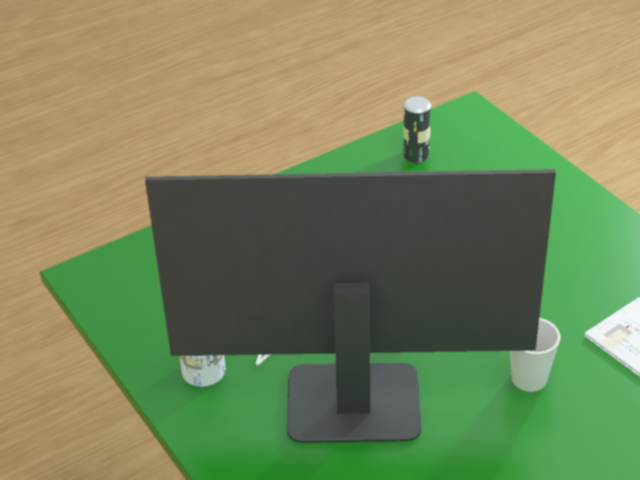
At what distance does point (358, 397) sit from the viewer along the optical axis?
2125mm

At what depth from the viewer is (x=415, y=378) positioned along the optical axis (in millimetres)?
2206

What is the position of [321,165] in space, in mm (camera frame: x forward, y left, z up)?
(2673, -3, 152)

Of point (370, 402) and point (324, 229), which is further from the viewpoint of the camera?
point (370, 402)

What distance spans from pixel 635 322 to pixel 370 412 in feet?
1.675

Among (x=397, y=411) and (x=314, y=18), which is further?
(x=314, y=18)

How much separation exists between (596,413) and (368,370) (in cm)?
39.1

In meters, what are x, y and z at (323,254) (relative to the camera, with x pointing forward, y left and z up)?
(1.957, -0.005, -0.022)

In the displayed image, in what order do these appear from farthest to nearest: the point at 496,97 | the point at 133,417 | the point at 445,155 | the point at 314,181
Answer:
the point at 496,97 > the point at 133,417 > the point at 445,155 > the point at 314,181

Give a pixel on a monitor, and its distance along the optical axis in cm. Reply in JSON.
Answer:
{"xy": [352, 279], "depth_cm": 199.0}

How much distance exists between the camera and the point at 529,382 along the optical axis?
2.172 m

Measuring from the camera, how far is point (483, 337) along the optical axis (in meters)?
2.070

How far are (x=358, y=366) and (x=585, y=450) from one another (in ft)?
1.274

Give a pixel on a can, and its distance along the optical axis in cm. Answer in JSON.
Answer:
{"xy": [416, 130], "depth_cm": 260.9}

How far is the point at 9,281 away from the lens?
355.1 cm

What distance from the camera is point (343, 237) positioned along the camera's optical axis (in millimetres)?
1934

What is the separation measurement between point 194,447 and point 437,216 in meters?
0.568

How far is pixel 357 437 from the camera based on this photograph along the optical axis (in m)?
2.112

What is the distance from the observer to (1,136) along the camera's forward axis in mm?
4057
